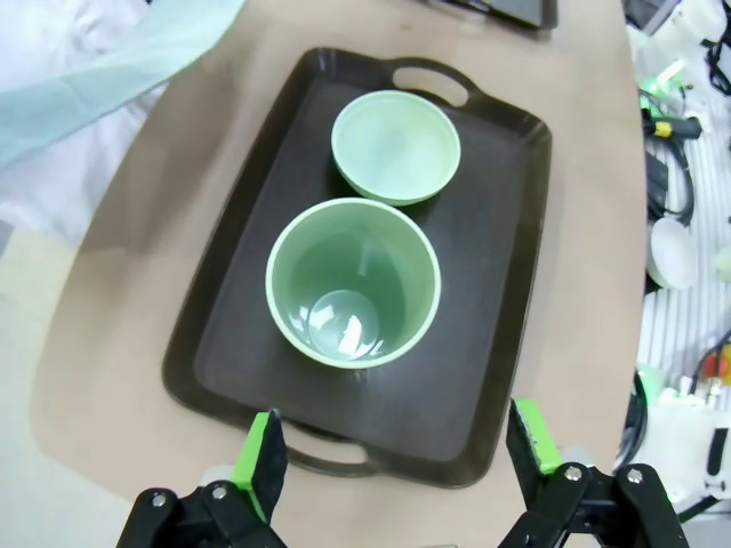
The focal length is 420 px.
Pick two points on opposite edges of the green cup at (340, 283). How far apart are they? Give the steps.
Physical span ≈ 8.6 cm
Opposite edges: (265, 283), (440, 283)
Span in the image = 440 - 265 = 175 px
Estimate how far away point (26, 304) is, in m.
1.153
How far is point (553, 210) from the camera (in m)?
0.414
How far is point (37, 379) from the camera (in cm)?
31.6
